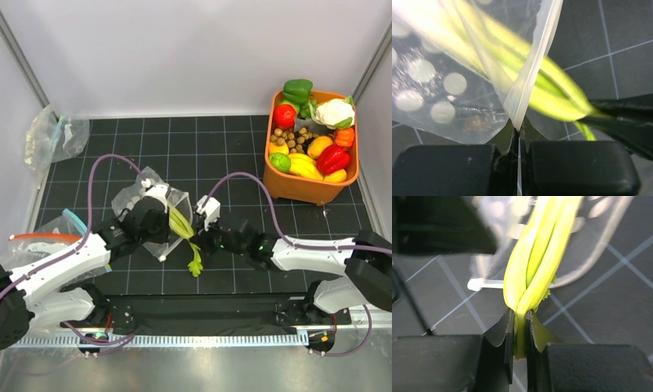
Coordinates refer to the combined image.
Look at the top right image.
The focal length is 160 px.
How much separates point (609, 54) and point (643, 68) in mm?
75

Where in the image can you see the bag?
[432,94]

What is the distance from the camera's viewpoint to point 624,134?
0.420ft

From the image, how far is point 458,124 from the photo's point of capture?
0.223 metres

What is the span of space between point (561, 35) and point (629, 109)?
0.514ft

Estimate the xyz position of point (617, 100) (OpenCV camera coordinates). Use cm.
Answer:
(8.5, 0.2, 14.2)

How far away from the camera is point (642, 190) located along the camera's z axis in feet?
0.098

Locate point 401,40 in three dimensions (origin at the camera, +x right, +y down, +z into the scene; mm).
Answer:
(-150, -72, 196)

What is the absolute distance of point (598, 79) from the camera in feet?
0.875

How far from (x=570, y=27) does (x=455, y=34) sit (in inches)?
6.60

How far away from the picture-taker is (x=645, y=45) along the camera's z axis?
11.03 inches

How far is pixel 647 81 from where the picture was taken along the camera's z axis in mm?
290

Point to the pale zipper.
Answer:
(535, 61)

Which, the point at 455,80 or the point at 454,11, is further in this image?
the point at 455,80

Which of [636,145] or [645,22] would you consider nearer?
[636,145]

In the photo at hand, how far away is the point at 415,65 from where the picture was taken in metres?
0.204

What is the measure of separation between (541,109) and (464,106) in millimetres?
120

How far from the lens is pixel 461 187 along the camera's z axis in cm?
2.9

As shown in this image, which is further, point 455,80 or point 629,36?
point 629,36
